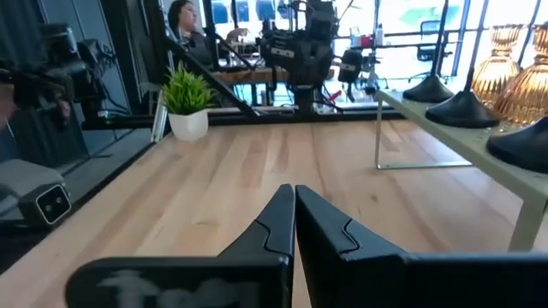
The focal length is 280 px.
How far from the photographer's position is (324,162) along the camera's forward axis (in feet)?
1.731

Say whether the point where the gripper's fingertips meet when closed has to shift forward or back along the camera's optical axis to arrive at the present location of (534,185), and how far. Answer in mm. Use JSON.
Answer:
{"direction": "forward", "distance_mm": 65}

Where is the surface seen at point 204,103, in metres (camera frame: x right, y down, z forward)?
(-0.159, -0.115, 0.646)

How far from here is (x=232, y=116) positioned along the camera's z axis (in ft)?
2.553

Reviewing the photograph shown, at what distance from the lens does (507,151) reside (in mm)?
202

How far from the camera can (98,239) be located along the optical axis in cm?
35.7

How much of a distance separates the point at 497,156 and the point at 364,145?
38.1 centimetres

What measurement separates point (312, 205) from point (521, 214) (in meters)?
0.182

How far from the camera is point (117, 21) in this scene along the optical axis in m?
2.545

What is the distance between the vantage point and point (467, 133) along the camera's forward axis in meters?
0.260

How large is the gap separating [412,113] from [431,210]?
13.8 cm

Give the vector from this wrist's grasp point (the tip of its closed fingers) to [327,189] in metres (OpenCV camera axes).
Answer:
(0.076, 0.039, 0.331)

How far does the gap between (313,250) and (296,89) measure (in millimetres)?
688

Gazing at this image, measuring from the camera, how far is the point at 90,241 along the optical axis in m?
0.355

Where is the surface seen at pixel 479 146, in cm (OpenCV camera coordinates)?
(17.4, -0.5, 23.2)

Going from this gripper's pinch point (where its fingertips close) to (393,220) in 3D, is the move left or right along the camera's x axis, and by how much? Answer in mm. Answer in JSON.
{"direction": "right", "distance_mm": 146}

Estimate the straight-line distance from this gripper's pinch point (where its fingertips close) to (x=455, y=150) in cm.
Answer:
20.9

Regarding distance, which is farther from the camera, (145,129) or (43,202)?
(145,129)

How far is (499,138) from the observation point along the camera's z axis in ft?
0.712

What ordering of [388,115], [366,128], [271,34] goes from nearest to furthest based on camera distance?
[271,34] < [366,128] < [388,115]

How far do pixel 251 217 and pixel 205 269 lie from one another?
359 millimetres

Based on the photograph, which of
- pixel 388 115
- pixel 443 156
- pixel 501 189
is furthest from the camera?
pixel 388 115

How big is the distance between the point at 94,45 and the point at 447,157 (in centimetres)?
84.7

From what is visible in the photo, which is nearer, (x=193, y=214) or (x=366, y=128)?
(x=193, y=214)

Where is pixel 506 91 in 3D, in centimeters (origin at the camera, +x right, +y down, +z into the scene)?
(25.2, -6.6, 29.7)

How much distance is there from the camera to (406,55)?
3320mm

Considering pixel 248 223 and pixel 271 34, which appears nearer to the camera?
pixel 248 223
